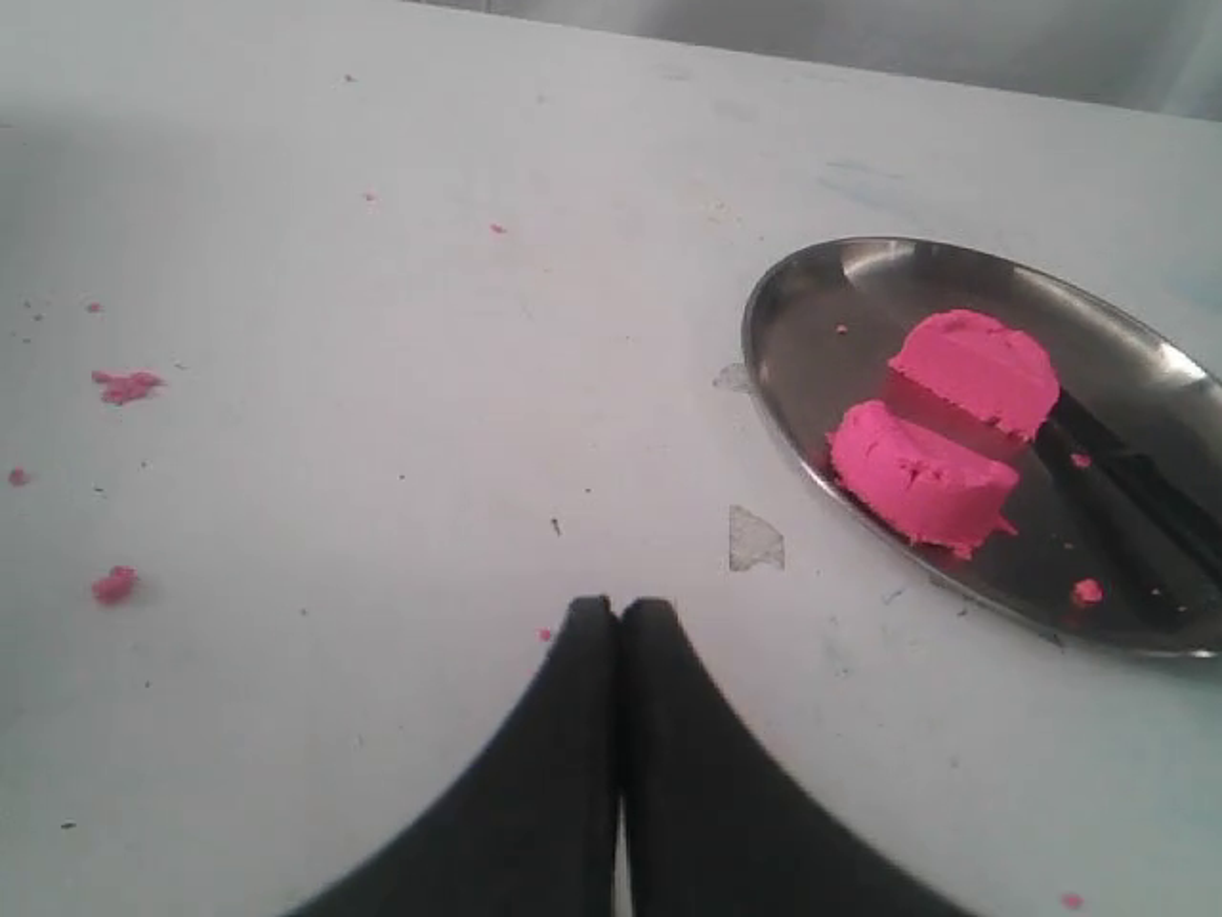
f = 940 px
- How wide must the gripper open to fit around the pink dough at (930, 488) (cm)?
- 3.9 cm
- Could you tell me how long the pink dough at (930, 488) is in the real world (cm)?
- 7.9 cm
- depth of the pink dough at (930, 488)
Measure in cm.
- 34.3 cm
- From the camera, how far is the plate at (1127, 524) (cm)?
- 38.4 cm
